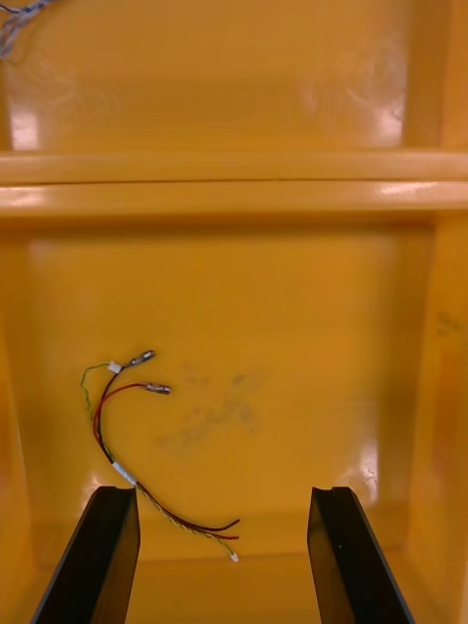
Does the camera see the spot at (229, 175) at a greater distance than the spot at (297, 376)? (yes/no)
No.
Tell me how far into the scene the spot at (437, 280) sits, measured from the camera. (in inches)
Around 10.6 in.
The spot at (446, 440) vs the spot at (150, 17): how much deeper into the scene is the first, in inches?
I'd say 1.4 in.
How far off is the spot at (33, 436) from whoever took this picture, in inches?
11.1 in, roughly.
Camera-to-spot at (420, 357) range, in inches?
11.2 in or so.
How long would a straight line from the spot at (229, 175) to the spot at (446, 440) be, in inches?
Just about 9.0 in.
